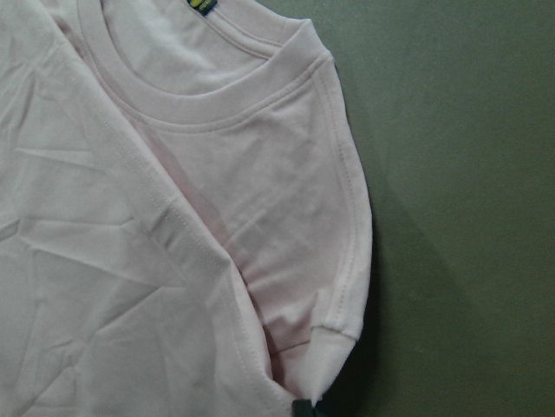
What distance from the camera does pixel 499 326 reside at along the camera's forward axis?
171 mm

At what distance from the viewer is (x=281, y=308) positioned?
7.81 inches

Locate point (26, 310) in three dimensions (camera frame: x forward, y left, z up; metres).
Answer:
(0.243, 0.153, -0.063)

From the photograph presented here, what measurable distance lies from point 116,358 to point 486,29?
0.25 metres

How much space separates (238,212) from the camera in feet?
0.69

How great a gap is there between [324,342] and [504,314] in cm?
7.7

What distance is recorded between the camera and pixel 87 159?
0.24 metres

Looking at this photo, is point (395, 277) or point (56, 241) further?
point (56, 241)

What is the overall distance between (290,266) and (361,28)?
0.12 meters

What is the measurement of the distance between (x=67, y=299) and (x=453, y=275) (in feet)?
0.69

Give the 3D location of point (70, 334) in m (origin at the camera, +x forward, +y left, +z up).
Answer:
(0.232, 0.120, -0.073)

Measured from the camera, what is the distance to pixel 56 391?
23.2cm

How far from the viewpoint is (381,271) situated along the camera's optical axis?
0.612 ft

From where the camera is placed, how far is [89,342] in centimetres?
22.7

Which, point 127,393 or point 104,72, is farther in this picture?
point 104,72

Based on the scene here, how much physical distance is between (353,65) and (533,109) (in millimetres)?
83

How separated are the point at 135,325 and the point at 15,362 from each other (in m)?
0.09

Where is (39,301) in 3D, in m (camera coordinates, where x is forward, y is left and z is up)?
(0.241, 0.144, -0.056)

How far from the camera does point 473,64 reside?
0.18 m

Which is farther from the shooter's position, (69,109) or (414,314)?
(69,109)

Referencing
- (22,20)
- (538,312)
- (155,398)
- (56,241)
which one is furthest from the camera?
(22,20)

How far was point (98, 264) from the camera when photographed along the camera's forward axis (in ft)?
0.76

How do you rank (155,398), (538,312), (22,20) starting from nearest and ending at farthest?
1. (538,312)
2. (155,398)
3. (22,20)
